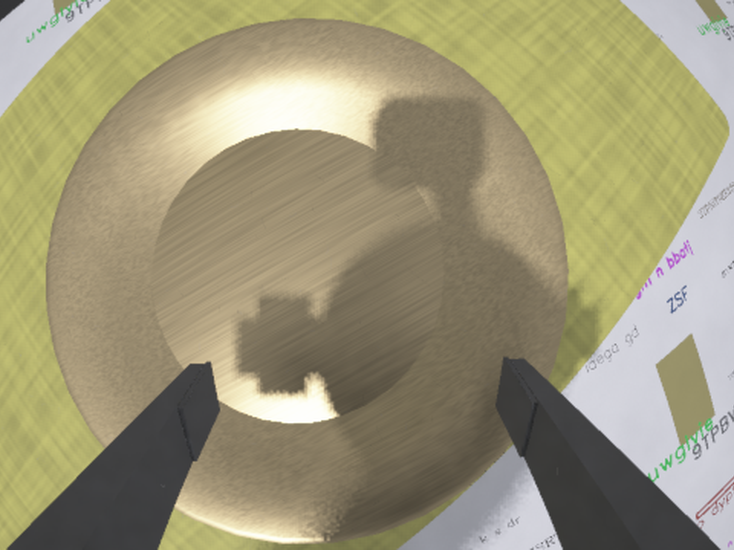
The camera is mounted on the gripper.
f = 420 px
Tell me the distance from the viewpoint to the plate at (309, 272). 16.2 cm.
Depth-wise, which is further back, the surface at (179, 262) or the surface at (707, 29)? The surface at (707, 29).
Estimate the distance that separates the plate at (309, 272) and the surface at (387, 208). 3.9 cm.
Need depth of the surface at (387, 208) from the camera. 16.4 cm.
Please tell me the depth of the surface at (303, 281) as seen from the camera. 16.1 cm.
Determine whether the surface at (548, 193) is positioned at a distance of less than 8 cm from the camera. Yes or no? No.
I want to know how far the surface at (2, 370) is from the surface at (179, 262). 12.5 cm.
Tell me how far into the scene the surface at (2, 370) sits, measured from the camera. 15.8 cm.
